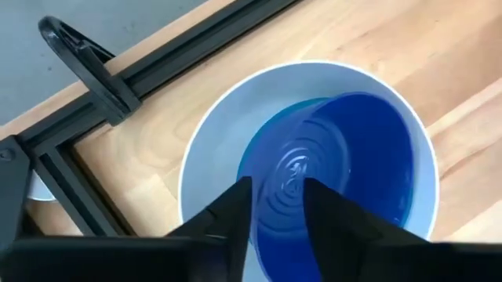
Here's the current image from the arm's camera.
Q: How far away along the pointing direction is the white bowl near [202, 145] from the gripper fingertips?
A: That'd be 6.2 centimetres.
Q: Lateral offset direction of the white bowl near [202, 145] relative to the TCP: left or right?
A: Left for the white bowl near [202, 145].
